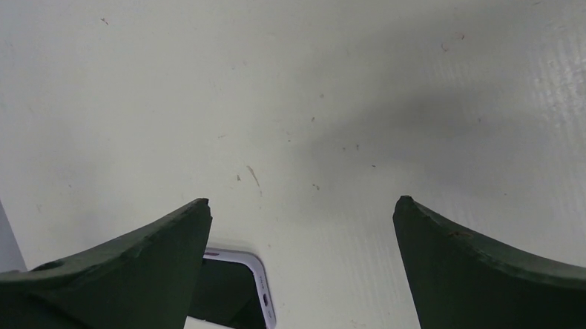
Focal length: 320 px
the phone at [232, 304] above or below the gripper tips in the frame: Below.
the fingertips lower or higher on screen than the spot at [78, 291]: Higher.
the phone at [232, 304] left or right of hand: Left.
